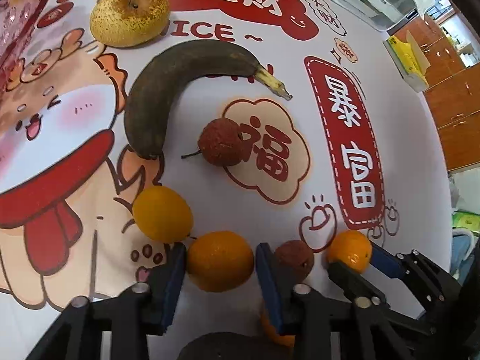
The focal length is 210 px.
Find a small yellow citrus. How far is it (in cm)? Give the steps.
Position in the image: (220, 257)
Edge pixels: (187, 261), (253, 261)
Span in the image = 253 − 187 = 66 px
True span ≈ 3.6 cm
Depth = focal length × true span ÷ span in the image = 210 × 3.6 ÷ 66 = 11.5 cm
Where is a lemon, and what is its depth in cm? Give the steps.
Position in the image: (163, 216)
Edge pixels: (140, 193), (185, 237)
Span in the image = √((185 − 140)² + (237 − 193)²) = 63 px
True span ≈ 3.6 cm
Depth = focal length × true span ÷ span in the image = 210 × 3.6 ÷ 63 = 12.0 cm
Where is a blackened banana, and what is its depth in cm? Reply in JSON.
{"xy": [189, 60], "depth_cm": 12.9}
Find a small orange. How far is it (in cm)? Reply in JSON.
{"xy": [351, 247], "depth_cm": 13.4}
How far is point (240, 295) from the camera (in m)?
0.139
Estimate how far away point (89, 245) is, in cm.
12.0
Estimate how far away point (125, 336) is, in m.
0.052
